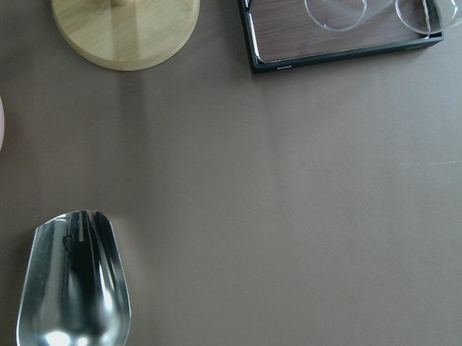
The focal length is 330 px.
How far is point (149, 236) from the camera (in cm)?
33.5
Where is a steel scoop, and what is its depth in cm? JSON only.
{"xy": [74, 299], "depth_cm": 29.8}
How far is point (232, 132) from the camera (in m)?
0.348
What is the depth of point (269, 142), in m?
0.350
